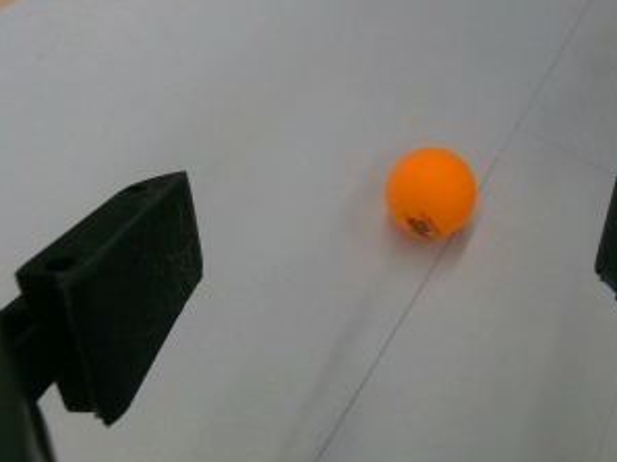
Input: What gripper opening do I need for the orange ball in cm? Format: JSON
Output: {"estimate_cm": 3.8}
